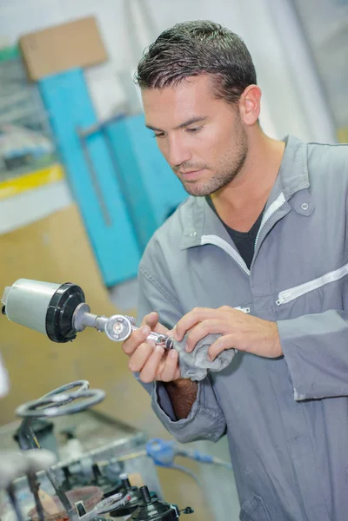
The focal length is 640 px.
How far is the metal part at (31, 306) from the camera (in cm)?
95.4
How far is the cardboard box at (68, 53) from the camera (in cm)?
284.6
